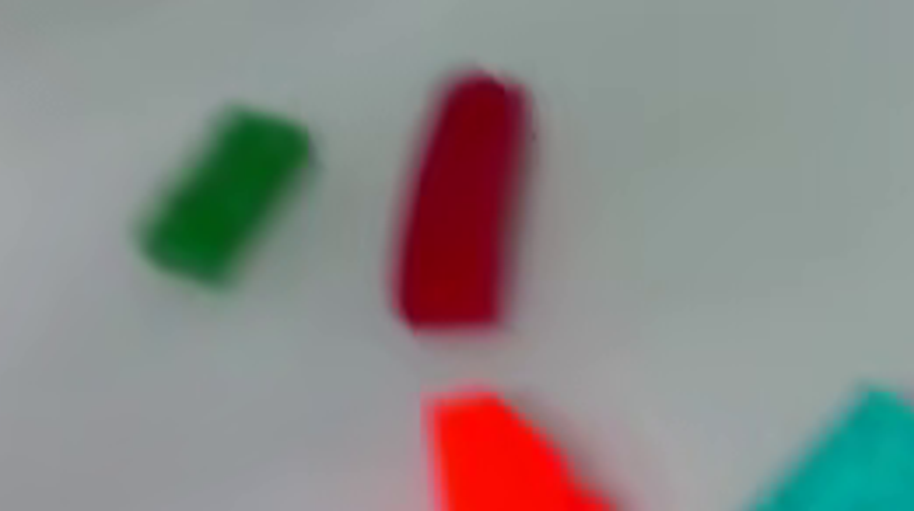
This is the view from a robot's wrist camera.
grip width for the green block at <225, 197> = 18 mm.
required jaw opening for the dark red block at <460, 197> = 18 mm.
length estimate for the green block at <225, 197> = 33 mm.
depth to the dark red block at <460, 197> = 344 mm.
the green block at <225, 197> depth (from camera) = 360 mm.
